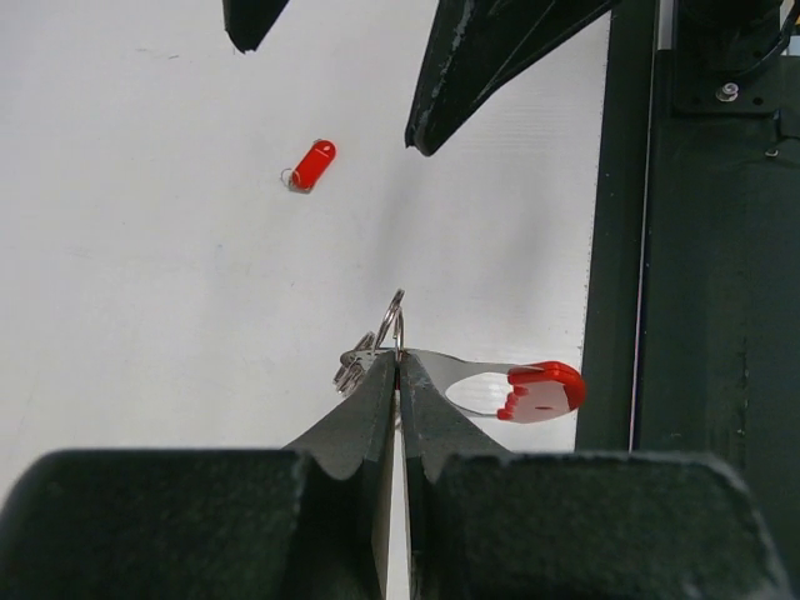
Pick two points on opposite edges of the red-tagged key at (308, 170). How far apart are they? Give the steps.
True size ≈ 5.1 cm
Edges: (295, 189), (330, 142)
Size in the image = √((330 - 295)² + (189 - 142)²) = 59 px
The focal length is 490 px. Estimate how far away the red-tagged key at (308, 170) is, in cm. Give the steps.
Depth = focal length × true size / size in the image = 490 × 5.1 / 59 = 42.4 cm
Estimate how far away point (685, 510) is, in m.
0.031
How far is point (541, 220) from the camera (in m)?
0.368
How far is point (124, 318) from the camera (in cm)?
41.7
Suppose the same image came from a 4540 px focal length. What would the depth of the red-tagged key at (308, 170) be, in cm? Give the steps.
Depth = focal length × true size / size in the image = 4540 × 5.1 / 59 = 392.4 cm
